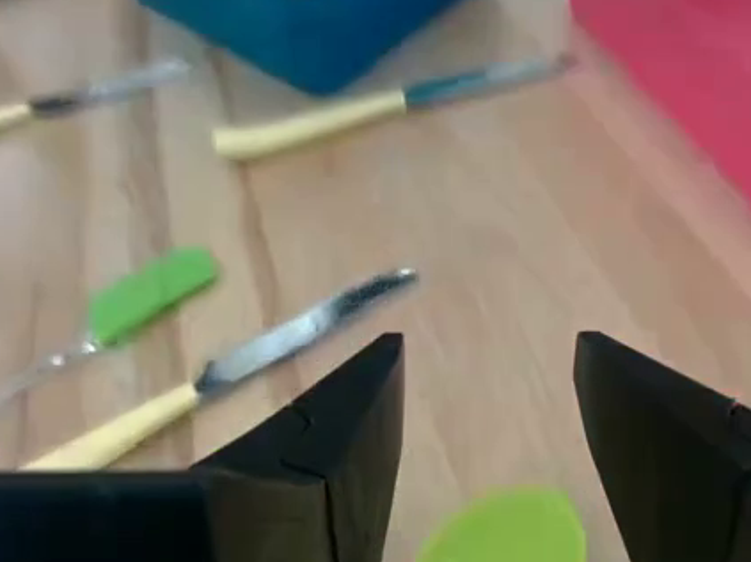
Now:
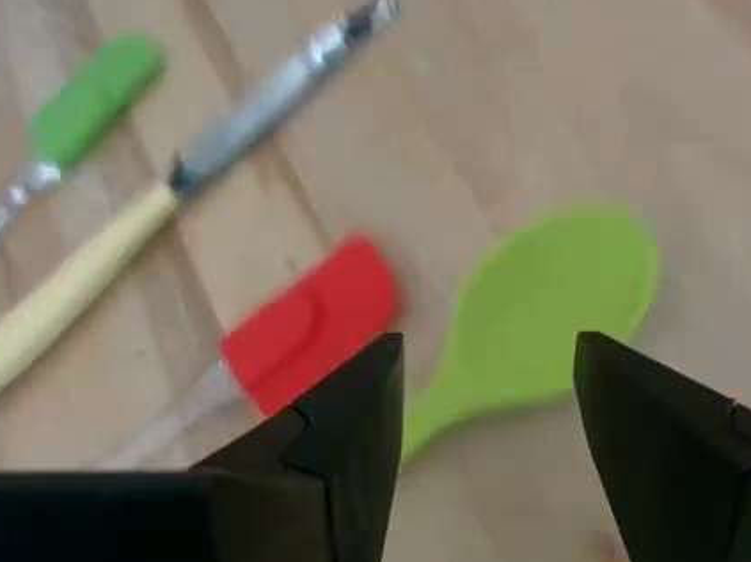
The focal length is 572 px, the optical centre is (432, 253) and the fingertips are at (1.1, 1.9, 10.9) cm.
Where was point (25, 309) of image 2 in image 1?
[38, 466]
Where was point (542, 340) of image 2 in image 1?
out of view
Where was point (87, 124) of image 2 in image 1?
[139, 316]
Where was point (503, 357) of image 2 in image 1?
out of view
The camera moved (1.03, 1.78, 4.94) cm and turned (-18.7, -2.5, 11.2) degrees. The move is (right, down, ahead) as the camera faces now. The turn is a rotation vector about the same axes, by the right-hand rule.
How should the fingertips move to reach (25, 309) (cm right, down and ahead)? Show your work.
Same point in image 1: (38, 466)
Lens distortion: small
With the camera's turn undone = (38, 466) rotated by (18.7, 2.5, -11.2) degrees = (129, 330)
Shift in x = 129 − 25 = 104 px
Pixels from centre = 129 − 432 = -303 px
Depth = (focal length × move right − pixels from centre × move ahead) ÷ shift = (572 × 1.03 − (-303) × 4.94) ÷ 104 = (589.16 − (-1496.82)) ÷ 104 = 2085.98 ÷ 104 = 20.1 cm
Right of the camera ≈ -14.5 cm
Down from the camera ≈ 2.0 cm
Offset = (right, down, depth) − fingertips = (-14.5, 2.0, 20.1) − (1.1, 1.9, 10.9) = (-15.6, 0.1, 9.2) cm
Between the fingers? no
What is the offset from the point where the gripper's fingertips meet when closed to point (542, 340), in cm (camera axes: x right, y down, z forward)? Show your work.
Same point in image 1: out of view, so can't triangulate
Depth ≈ 14.8 cm
Right of the camera = (x − centre x) × depth ÷ focal length = (542 − 432) × 14.8 ÷ 572 = 2.8 cm
Down from the camera = (y − centre y) × depth ÷ focal length = (340 − 253) × 14.8 ÷ 572 = 2.3 cm
Offset = (right, down, depth) − fingertips = (2.8, 2.3, 14.8) − (1.1, 1.9, 10.9) = (1.7, 0.4, 3.9) cm
Between the fingers? no
